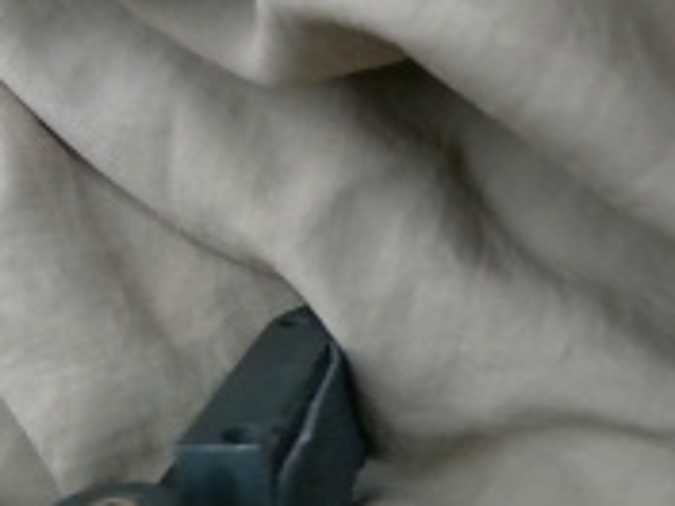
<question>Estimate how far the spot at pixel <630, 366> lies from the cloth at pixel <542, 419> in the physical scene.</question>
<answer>11 millimetres</answer>
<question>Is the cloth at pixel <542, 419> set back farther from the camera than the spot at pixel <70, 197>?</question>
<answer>no</answer>
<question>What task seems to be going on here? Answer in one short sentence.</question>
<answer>The gripper seems to be handling or reaching for a cloth.</answer>
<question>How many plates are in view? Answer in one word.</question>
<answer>Zero</answer>
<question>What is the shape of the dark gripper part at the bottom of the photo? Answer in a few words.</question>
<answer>Blocky with angled edges</answer>
